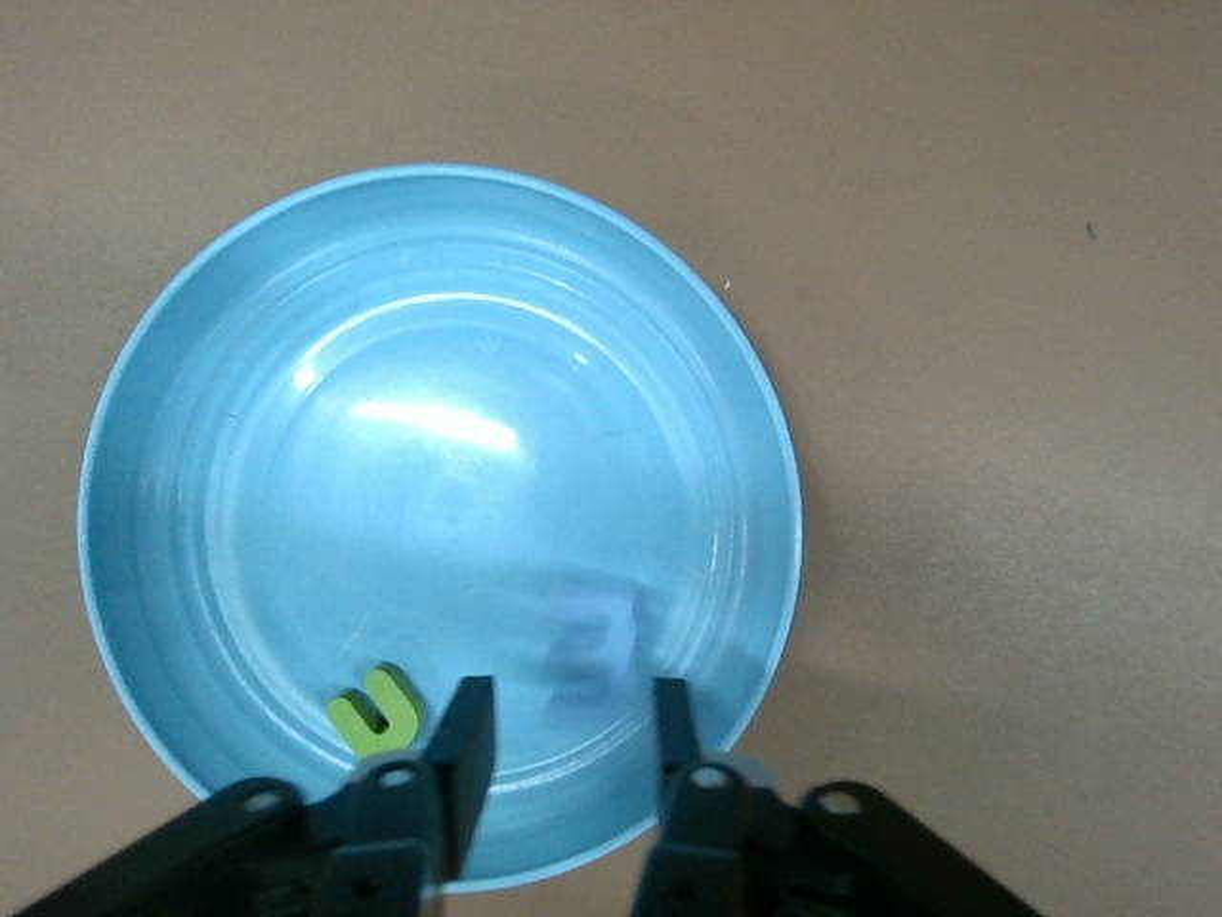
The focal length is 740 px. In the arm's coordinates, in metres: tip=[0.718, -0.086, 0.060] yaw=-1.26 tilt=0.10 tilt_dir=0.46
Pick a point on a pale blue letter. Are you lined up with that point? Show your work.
Pale blue letter: pixel (589, 648)
Going straight down, the gripper lands at: (585, 677)
Error right in the picture: about 0.001 m
Error up in the picture: about 0.008 m
Picture right, in the arm's axes = (cos(yaw), sin(yaw)) = (cos(-1.26), sin(-1.26)) = (0.306, -0.952)
Picture up, in the arm's axes = (-sin(yaw), cos(yaw)) = (0.952, 0.306)
Move = error right * picture right + error up * picture up = 0.001 * (0.306, -0.952) + 0.008 * (0.952, 0.306) = (0.008, 0.001) m
Goal = tip + move = (0.718, -0.086) + (0.008, 0.001) = (0.726, -0.085) m
Length of the move = sqrt(0.008^2 + 0.001^2) = 0.008 m
Lined up (within 0.02 m)? 0.008 < 0.02, so yes
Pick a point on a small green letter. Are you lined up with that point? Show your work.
Small green letter: pixel (373, 709)
Going straight down, the gripper lands at: (585, 677)
Error right in the picture: about -0.064 m
Error up in the picture: about -0.011 m
Picture right, in the arm's axes = (cos(yaw), sin(yaw)) = (cos(-1.26), sin(-1.26)) = (0.306, -0.952)
Picture up, in the arm's axes = (-sin(yaw), cos(yaw)) = (0.952, 0.306)
Move = error right * picture right + error up * picture up = -0.064 * (0.306, -0.952) + (-0.011) * (0.952, 0.306) = (-0.030, 0.058) m
Goal = tip + move = (0.718, -0.086) + (-0.030, 0.058) = (0.688, -0.028) m
Length of the move = sqrt((-0.030)^2 + 0.058^2) = 0.065 m
Lined up (within 0.02 m)? 0.065 >= 0.02, so no
